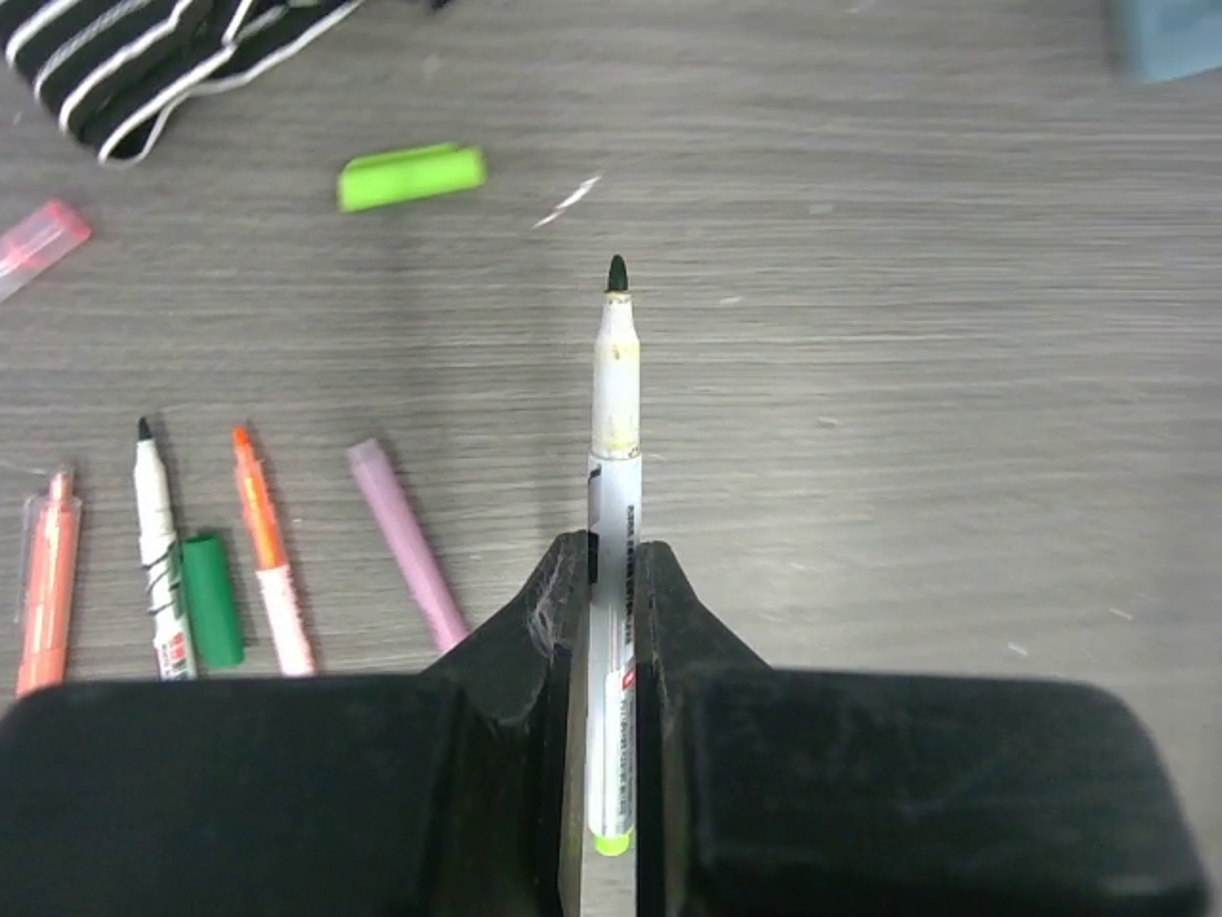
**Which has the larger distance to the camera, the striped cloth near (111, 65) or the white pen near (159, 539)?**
the white pen

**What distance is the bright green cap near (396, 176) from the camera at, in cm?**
22 cm

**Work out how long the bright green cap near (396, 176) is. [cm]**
4 cm

